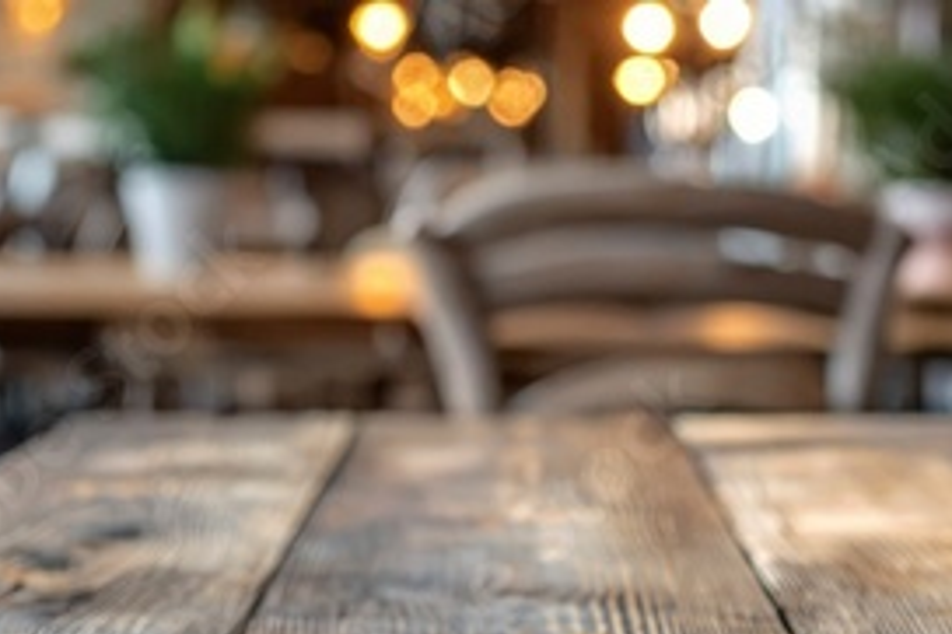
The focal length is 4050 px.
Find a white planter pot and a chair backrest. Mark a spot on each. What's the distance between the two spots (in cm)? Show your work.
White planter pot: pixel (173, 215), depth ~ 491.4 cm
Chair backrest: pixel (645, 264), depth ~ 381.3 cm
Difference across the image ~ 56.7 cm
Depth difference = 491.4 - 381.3 = 110.1 cm
Straight-line distance = sqrt(difference across the image**2 + depth difference**2) = sqrt(56.7**2 + 110.1**2) = 123.8 cm
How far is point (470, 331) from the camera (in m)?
3.73
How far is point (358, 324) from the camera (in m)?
4.45
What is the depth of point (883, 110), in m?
5.36
